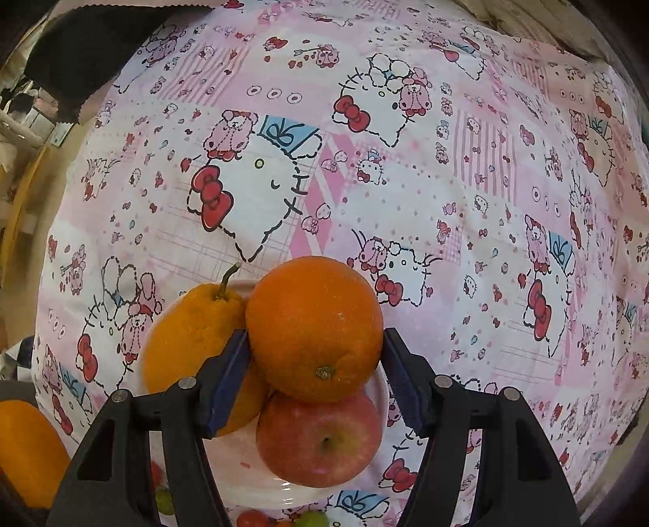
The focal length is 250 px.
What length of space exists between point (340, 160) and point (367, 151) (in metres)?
0.028

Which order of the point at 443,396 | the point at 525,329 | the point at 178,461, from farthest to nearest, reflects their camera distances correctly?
the point at 525,329 → the point at 443,396 → the point at 178,461

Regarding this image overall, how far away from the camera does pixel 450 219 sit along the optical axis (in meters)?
0.196

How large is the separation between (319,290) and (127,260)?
0.187m

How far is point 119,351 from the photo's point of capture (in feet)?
0.552

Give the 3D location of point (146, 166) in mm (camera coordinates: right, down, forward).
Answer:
(-163, -100, 188)

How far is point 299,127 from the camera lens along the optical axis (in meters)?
0.203

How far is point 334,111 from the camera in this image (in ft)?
0.679

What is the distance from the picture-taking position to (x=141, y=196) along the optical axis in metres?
0.186

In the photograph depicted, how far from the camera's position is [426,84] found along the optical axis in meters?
0.208

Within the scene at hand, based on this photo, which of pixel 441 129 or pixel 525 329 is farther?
pixel 441 129

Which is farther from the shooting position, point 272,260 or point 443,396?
point 272,260

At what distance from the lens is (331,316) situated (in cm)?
9.6

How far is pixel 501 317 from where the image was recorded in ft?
0.592

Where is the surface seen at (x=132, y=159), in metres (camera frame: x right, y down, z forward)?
(-0.187, -0.114, 0.188)

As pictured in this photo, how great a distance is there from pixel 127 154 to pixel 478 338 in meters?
0.389

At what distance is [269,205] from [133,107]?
0.226 metres
